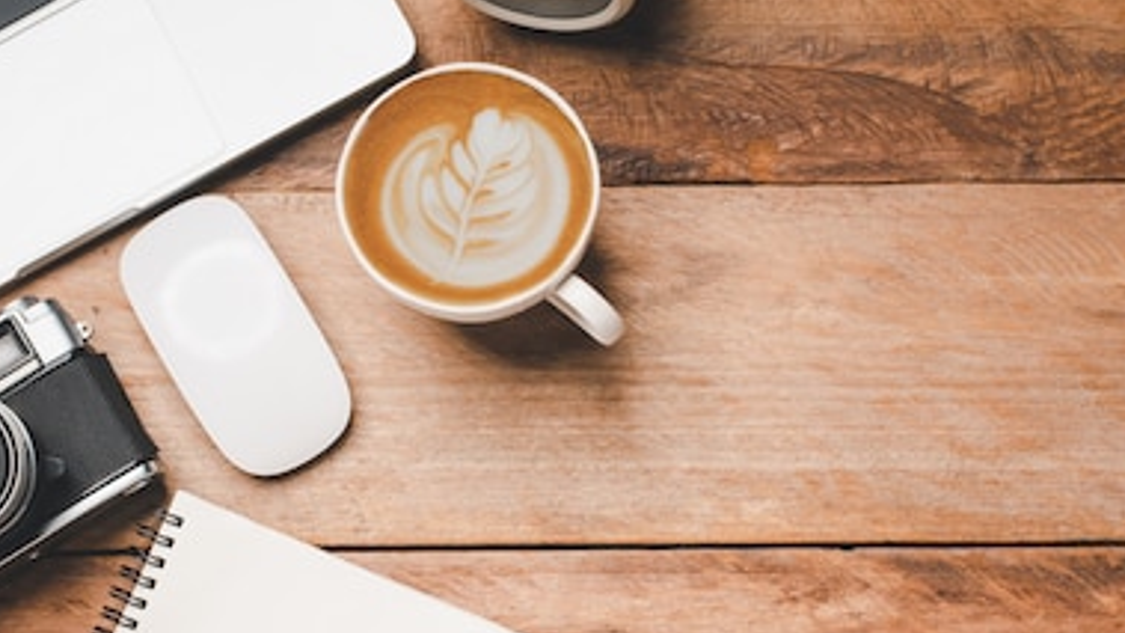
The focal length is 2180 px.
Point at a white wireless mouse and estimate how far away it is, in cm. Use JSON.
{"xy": [235, 337], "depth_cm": 79.8}
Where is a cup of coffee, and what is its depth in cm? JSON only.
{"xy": [476, 197], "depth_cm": 78.2}
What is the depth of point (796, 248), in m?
0.810
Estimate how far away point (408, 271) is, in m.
0.778
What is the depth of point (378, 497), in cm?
80.6
